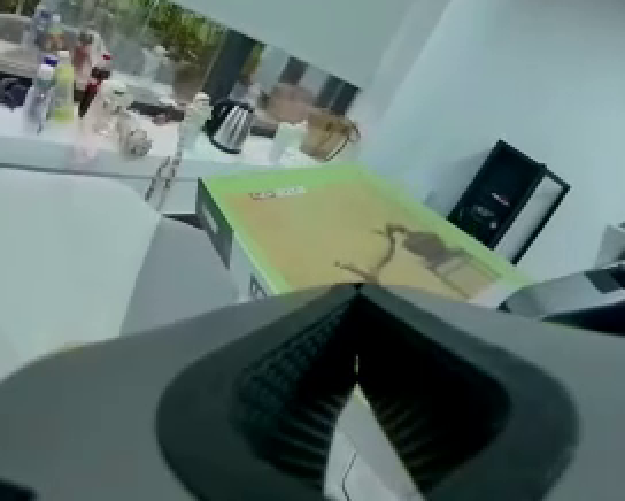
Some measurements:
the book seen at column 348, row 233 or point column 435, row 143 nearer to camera The book seen at column 348, row 233
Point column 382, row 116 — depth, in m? Approx. 1.959 metres
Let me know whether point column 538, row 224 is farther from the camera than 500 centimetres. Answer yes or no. No
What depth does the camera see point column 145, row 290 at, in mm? Approx. 858 millimetres
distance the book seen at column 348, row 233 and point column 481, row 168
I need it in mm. Approx. 2484 millimetres
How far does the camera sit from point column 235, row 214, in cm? Approx. 20.8 centimetres
